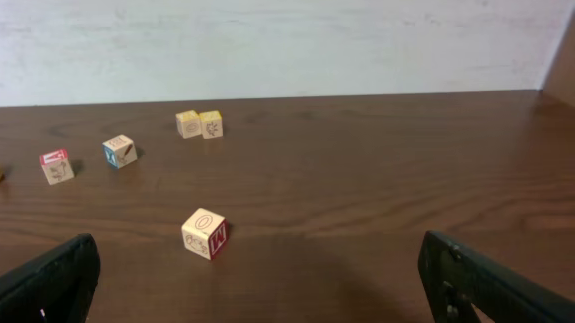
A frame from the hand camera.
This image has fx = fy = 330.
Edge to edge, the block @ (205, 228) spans 4.2 cm.
